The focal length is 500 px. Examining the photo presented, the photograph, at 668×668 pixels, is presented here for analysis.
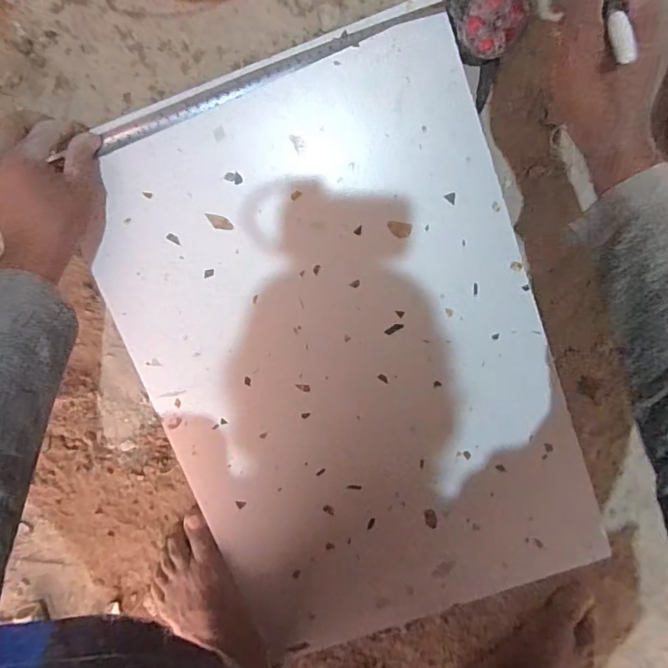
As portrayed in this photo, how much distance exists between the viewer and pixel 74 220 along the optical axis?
0.394 meters

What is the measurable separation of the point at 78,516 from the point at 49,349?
10.57 inches

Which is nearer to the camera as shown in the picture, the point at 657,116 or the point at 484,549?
the point at 657,116

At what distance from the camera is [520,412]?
535 millimetres

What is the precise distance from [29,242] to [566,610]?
655mm

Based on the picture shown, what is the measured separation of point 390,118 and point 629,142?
20.2 centimetres

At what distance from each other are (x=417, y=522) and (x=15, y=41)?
2.060 ft

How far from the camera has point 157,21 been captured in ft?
1.422

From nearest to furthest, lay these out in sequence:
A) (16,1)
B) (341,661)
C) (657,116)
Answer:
(16,1), (657,116), (341,661)

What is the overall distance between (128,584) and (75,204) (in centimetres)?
44.2

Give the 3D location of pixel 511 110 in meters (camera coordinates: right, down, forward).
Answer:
(0.170, -0.217, 0.467)

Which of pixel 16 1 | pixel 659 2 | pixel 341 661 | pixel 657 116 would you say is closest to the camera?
pixel 659 2

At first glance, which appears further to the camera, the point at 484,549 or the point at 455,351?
the point at 484,549

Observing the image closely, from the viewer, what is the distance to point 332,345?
0.506 meters

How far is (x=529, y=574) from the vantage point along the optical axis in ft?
1.944

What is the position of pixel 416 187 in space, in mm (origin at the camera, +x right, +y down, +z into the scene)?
(78, -141, 464)

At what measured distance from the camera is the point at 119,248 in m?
0.465

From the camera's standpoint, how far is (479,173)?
0.460 m

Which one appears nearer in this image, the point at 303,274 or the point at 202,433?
the point at 303,274

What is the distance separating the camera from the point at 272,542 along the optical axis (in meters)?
0.563

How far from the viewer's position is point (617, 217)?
1.110ft

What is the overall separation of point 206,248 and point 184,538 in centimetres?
32.0

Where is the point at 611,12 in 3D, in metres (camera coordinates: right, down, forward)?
(0.169, -0.198, 0.292)
